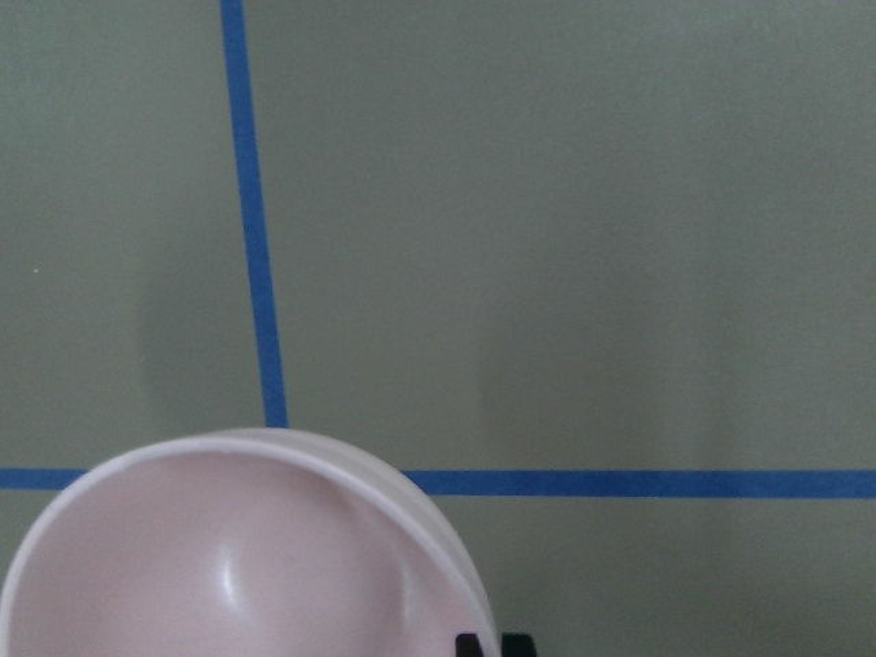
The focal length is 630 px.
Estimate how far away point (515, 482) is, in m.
0.24
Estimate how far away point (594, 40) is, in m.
0.23
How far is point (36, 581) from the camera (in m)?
0.17
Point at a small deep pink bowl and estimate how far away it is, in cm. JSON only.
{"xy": [248, 541], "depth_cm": 20.0}
